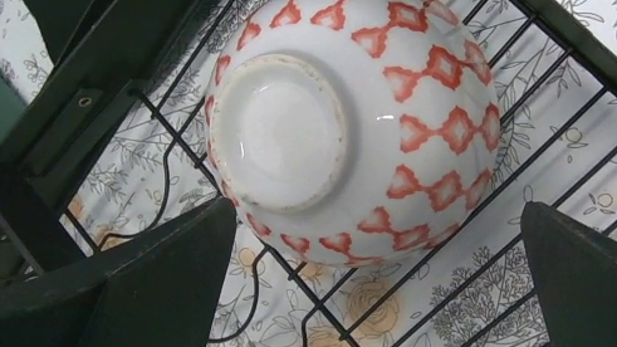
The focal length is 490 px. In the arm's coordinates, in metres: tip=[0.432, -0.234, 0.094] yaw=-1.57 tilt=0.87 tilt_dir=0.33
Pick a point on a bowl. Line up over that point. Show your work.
Bowl: at (354, 125)
Spot straight below the gripper: (377, 211)
Offset right in the image ≈ -0.003 m
Offset up in the image ≈ 0.026 m
Image right, in the arm's axes = (cos(yaw), sin(yaw)) = (cos(-1.57), sin(-1.57)) = (0.001, -1.000)
Image up, in the arm's axes = (-sin(yaw), cos(yaw)) = (1.000, 0.001)
Move = offset right × image right + offset up × image up = -0.003 × (0.001, -1.000) + 0.026 × (1.000, 0.001) = (0.026, 0.003) m
Goal = tip + move = (0.432, -0.234) + (0.026, 0.003) = (0.458, -0.231) m
Distance to move = √(0.026² + 0.003²) = 0.026 m
Lined up to begin with (within 0.02 m)? 0.026 ≥ 0.02, so no
